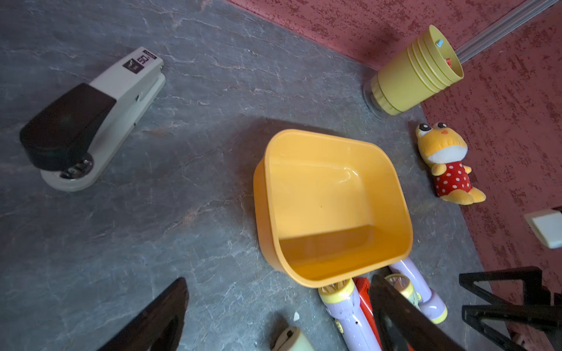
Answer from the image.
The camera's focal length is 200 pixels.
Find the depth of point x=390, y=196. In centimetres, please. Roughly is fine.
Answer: 34 cm.
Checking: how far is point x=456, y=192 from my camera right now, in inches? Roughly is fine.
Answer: 18 in.
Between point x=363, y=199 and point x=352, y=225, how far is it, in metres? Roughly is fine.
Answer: 0.06 m.
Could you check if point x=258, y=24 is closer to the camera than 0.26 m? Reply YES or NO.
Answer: NO.
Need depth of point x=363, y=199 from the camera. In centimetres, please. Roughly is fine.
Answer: 36 cm.
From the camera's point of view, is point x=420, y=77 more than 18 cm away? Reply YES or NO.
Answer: YES.
